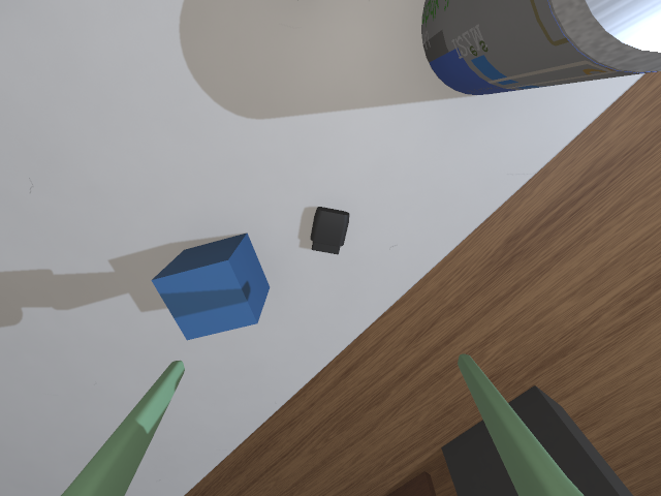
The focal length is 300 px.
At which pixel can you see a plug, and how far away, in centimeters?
(328, 229), 20.4 centimeters

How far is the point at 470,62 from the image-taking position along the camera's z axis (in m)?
0.131

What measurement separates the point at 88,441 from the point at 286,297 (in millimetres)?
272

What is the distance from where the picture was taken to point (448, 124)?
0.187 meters

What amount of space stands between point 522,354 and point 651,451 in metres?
1.162

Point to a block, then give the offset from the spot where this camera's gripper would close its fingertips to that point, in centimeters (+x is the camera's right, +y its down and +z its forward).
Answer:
[214, 287], offset (-6.7, -1.9, 6.8)

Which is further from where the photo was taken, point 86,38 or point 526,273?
point 526,273

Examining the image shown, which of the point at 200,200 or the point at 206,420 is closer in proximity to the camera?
the point at 200,200

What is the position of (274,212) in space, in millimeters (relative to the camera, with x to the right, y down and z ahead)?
(-39, -25, 209)

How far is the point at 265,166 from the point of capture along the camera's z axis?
0.197m

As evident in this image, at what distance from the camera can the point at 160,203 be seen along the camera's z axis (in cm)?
20.6

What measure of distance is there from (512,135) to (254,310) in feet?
0.649

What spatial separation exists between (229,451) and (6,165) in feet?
1.009

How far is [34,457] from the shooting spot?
314 millimetres

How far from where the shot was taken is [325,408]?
155.2cm

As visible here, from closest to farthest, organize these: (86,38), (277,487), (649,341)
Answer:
(86,38), (649,341), (277,487)

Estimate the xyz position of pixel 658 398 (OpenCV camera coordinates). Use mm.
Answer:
(1677, 768, 1537)

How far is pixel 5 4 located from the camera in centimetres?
16.2

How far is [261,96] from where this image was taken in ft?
0.591
